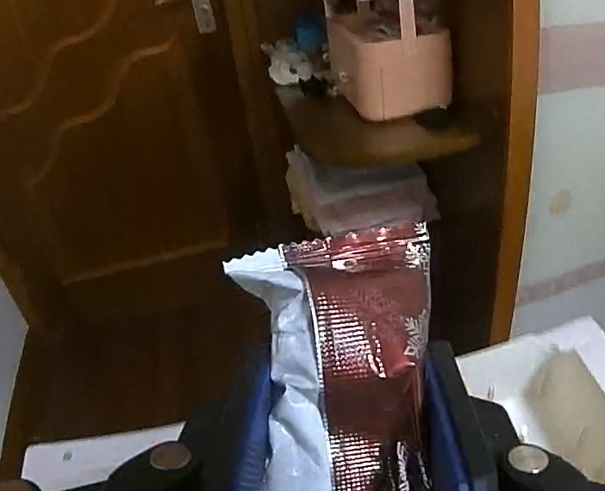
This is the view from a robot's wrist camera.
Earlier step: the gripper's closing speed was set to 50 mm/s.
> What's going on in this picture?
A gripper with dark and blue fingers holds up a shiny red and silvery-white packet above a white surface, with a brown wooden door and a shelf holding a pink container behind it.
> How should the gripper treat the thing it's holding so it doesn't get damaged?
Squeeze it gently and evenly, since a thin wrapper can tear and whatever is inside may get crushed.
> The surface at (188, 38) closer than the upright maroon packet seen at (373, 374)? Return a boolean.
false
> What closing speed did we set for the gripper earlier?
The gripper's closing speed was set to 50 mm/s.
> Depth-wise, the surface at (581, 56) or the surface at (237, 171): which comes first?
I'd say the surface at (581, 56).
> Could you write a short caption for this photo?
A gripper holds a shiny wrapped packet in front of a wooden door and shelves.
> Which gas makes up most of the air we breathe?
Nitrogen
